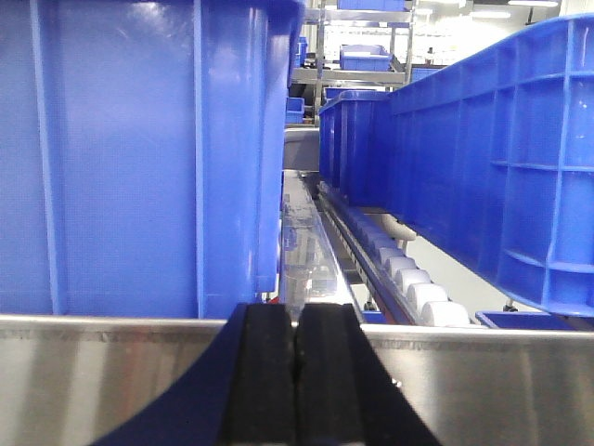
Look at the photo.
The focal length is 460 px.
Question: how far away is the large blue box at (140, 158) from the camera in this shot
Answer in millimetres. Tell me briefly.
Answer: Maybe 205 millimeters.

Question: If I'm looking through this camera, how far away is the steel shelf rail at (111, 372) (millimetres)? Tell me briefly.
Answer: 218 millimeters.

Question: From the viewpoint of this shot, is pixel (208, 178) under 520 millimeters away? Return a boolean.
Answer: True

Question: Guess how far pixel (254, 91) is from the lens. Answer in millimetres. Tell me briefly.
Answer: 205 millimeters from the camera.

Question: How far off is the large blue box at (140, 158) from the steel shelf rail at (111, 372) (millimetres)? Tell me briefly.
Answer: Around 102 millimeters.

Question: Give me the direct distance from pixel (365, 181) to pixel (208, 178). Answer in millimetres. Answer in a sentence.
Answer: My estimate is 504 millimeters.

